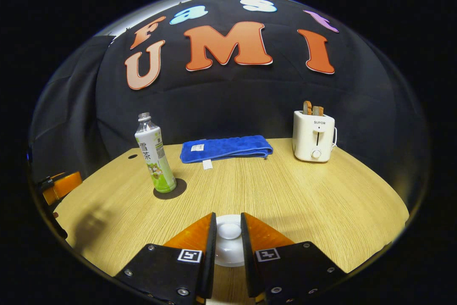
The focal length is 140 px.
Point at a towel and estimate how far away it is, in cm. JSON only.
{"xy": [246, 146], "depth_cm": 52.2}
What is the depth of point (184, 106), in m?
0.608
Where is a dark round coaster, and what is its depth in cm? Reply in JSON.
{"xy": [180, 189], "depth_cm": 32.0}
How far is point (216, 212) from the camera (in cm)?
23.9
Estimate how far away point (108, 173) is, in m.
0.406
